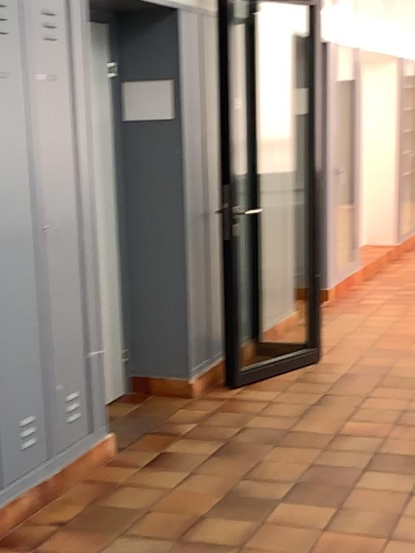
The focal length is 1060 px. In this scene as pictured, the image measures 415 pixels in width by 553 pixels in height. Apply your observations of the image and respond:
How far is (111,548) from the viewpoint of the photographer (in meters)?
3.98

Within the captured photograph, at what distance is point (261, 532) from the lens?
162 inches

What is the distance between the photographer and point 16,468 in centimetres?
433

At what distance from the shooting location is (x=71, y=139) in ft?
15.6

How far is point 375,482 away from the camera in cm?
464
